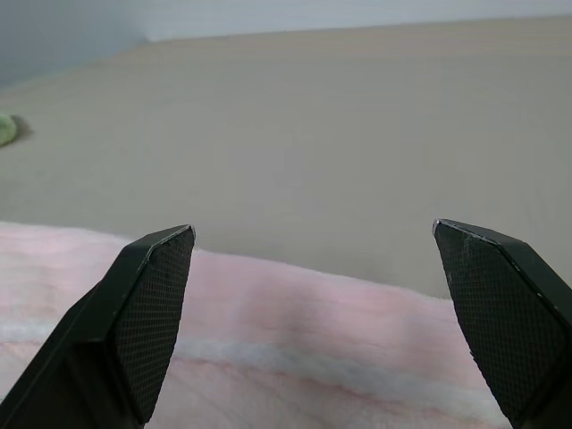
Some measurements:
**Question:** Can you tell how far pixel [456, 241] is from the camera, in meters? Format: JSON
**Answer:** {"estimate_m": 0.092}

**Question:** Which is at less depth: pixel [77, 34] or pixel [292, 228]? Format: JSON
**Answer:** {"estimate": "pixel [292, 228]"}

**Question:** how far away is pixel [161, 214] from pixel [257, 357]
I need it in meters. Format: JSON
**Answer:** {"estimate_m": 0.128}

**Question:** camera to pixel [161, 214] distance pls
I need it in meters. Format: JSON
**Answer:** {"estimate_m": 0.229}

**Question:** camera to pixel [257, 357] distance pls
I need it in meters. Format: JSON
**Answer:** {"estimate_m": 0.137}

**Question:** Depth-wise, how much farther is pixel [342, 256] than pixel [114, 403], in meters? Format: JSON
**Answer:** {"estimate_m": 0.112}

